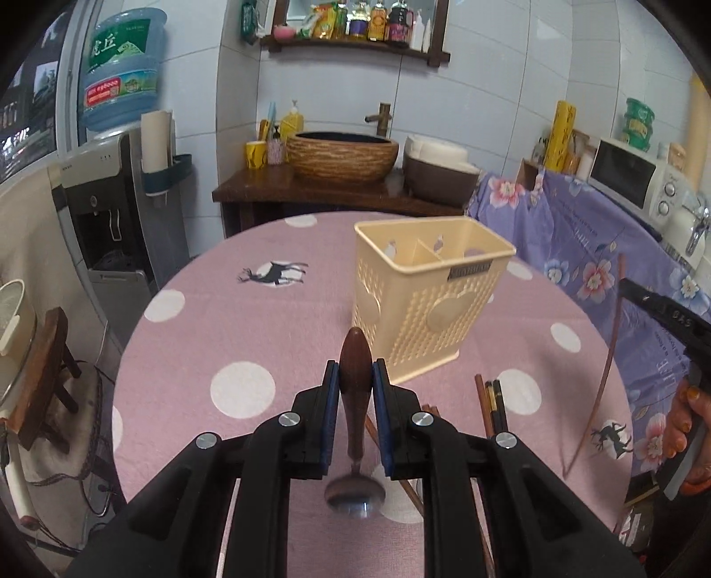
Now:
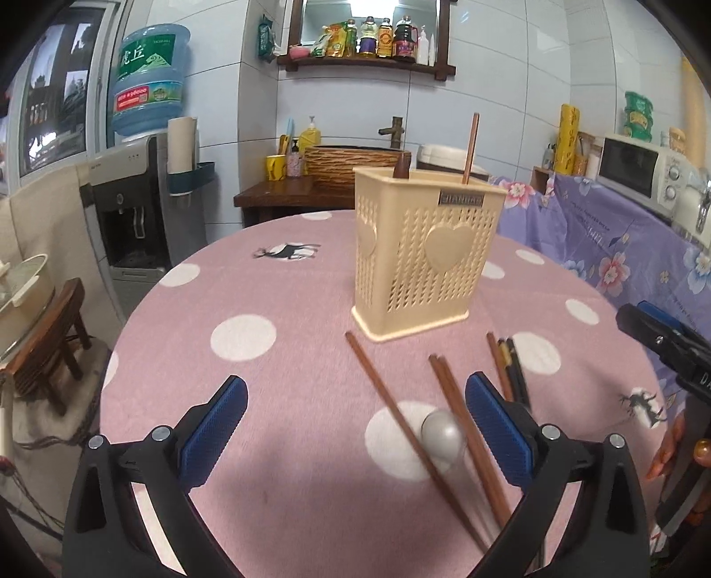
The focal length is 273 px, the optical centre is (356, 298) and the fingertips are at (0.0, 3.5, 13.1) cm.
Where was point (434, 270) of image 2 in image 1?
[433, 331]
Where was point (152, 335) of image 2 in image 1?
[149, 386]
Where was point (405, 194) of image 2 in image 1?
[415, 279]
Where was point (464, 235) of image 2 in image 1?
[466, 298]
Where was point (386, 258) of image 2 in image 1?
[389, 332]
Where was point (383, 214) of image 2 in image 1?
[390, 296]
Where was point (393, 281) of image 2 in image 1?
[393, 347]
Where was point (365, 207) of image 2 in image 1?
[369, 276]
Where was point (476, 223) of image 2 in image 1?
[480, 286]
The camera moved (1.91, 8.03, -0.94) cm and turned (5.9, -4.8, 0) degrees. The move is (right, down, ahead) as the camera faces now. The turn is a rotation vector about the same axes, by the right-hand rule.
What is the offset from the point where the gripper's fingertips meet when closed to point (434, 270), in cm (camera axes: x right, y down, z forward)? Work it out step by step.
In image 1: (433, 331)
Lens distortion: small
Without the rotation = (433, 331) rotated by (-5.9, 4.8, 0) degrees = (460, 361)
Disparity in y = 361 - 270 = 91 px
Pixels from centre = 361 - 298 = 63 px
Depth = (focal length * move down - pixels from centre * move ahead) / disparity = (273 * 8.03 - 63 * (-0.94)) / 91 = (2192.19 - (-59.22)) / 91 = 2251.41 / 91 = 24.7 cm
Right of the camera ≈ 7.3 cm
Down from the camera ≈ -2.6 cm
Offset = (right, down, depth) - fingertips = (7.3, -2.6, 24.7) - (0.0, 3.5, 13.1) = (7.3, -6.1, 11.6) cm
Is that point where the fingertips would close? no
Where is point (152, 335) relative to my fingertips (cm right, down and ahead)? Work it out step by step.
In image 1: (149, 386)
Lens distortion: too large to triangulate
Depth ≈ 24.2 cm
Right of the camera ≈ -22.9 cm
Down from the camera ≈ 4.2 cm
Offset = (right, down, depth) - fingertips = (-22.9, 4.2, 24.2) - (0.0, 3.5, 13.1) = (-22.9, 0.7, 11.1) cm
Is that point where the fingertips would close? no
